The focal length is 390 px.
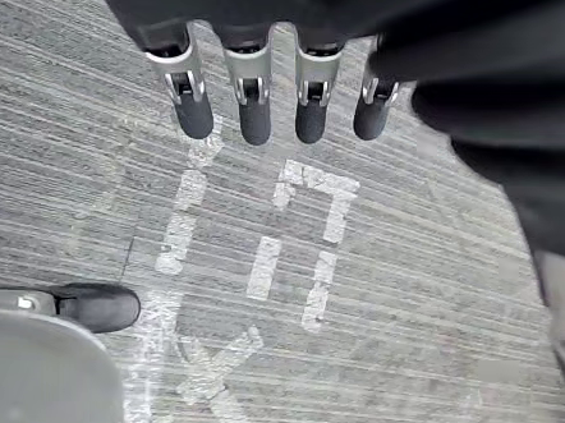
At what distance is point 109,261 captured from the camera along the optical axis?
594 mm

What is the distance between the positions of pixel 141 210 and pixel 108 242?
0.065 meters

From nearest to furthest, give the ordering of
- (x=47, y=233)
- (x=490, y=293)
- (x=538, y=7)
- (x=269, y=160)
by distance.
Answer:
(x=538, y=7), (x=47, y=233), (x=269, y=160), (x=490, y=293)

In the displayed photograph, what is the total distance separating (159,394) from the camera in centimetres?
61.8

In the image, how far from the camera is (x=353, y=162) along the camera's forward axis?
0.746 meters

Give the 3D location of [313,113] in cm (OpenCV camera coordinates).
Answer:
(1.4, -4.6, 17.6)

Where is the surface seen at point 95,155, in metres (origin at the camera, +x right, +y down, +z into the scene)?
(-0.280, -0.086, 0.590)

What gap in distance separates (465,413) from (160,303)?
2.289 feet

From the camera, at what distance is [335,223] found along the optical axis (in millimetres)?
730

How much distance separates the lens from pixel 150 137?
0.617m

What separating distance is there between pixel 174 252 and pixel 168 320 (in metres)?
0.104

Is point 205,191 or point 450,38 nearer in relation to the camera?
point 450,38

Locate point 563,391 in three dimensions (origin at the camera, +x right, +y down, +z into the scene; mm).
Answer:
(718, 459, 976)

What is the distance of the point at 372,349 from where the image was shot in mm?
757

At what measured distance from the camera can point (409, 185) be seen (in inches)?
31.34

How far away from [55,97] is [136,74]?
11.8cm

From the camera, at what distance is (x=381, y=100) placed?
0.165 meters

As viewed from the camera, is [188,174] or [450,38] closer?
[450,38]

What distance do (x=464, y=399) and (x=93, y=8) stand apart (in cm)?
102.8

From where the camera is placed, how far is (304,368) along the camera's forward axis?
0.705m

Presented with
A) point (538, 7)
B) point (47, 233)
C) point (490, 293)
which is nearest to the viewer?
point (538, 7)

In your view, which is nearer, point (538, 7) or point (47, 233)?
point (538, 7)

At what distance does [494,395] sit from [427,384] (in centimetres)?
20.5
